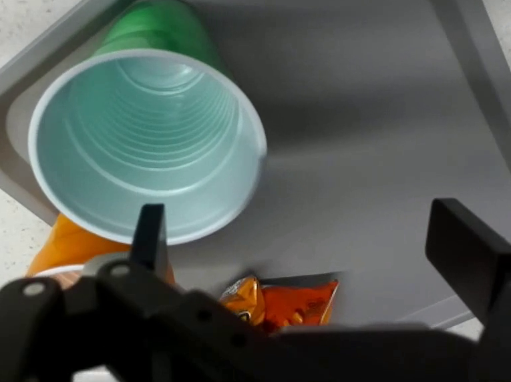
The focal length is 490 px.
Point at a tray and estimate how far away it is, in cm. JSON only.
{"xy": [345, 19], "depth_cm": 28.3}
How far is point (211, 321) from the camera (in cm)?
9.0
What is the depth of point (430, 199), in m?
0.367
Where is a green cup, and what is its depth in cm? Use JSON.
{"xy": [145, 129], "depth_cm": 26.3}
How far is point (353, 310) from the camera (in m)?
0.443
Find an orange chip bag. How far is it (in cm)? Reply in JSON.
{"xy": [241, 299], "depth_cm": 38.1}
